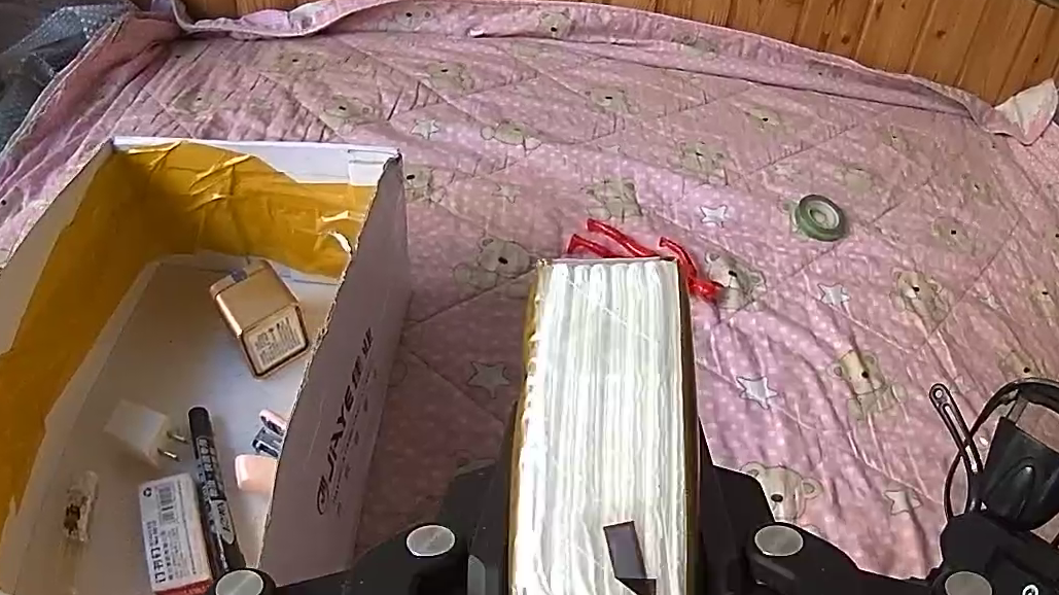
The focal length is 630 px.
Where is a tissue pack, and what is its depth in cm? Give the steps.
Location: (602, 433)
Edge pixels: (512, 444), (698, 449)
Size in the image = √((698 − 512)² + (449 − 444)²) = 186 px
Physical size ≈ 2.4 cm
Distance = focal length × physical size ÷ size in the image = 630 × 2.4 ÷ 186 = 8.1 cm
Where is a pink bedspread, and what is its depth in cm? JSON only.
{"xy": [962, 279], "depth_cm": 53.1}
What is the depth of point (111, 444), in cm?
29.8
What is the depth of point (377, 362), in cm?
33.2
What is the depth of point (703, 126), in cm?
65.9
